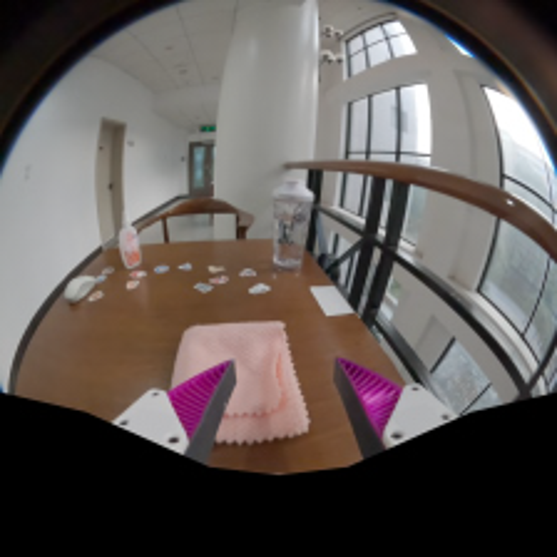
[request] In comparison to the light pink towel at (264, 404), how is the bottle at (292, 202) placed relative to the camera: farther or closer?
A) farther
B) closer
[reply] A)
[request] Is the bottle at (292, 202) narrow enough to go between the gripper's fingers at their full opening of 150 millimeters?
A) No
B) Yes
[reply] B)
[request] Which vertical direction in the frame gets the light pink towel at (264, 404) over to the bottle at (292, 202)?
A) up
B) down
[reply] A)
